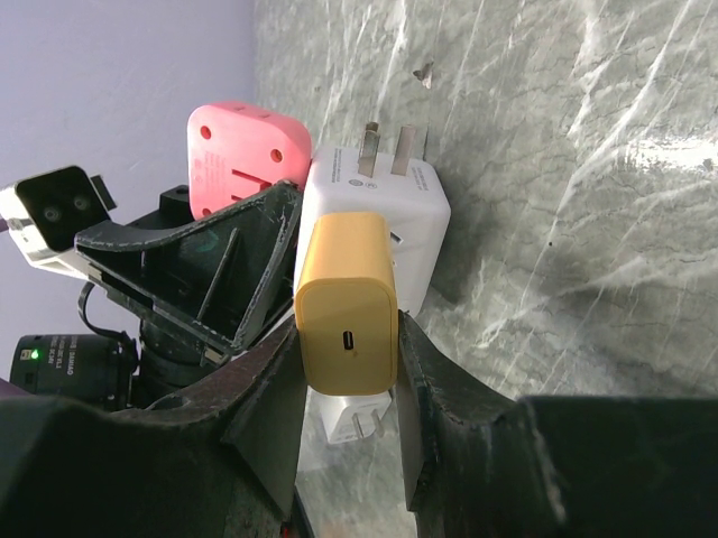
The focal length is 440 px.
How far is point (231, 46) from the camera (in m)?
0.669
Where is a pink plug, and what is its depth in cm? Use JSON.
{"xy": [245, 148], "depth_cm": 18.7}
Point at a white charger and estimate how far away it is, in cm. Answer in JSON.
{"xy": [397, 185], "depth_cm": 17.9}
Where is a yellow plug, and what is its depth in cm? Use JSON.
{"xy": [344, 299], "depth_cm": 11.8}
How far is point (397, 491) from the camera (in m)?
0.261
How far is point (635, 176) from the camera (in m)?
0.118
